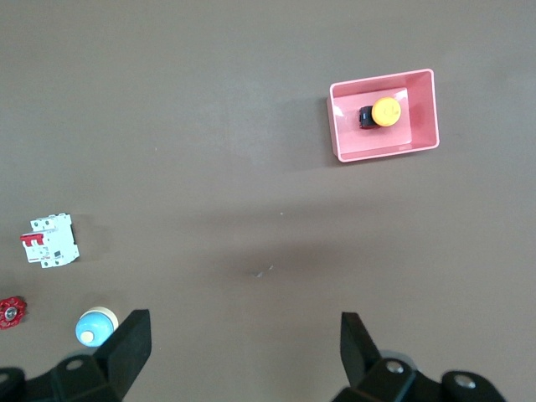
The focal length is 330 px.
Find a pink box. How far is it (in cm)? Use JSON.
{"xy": [415, 133], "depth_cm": 50.7}
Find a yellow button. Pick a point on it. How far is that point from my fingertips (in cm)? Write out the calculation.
Where the fingertips would meet: at (248, 320), depth ≈ 16.4 cm
Yellow button: at (386, 109), depth ≈ 43.6 cm
Forward = object depth − fingertip depth = 43.6 − 16.4 = 27.2 cm
Right of the fingertips ≈ 16.8 cm
Down from the fingertips ≈ -18.5 cm
Straight-line distance = √(forward² + right² + down²) = √(27.2² + 16.8² + (-18.5)²) = 36.9 cm
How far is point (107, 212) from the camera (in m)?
0.54
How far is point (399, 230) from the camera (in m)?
0.54
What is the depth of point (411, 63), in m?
0.51
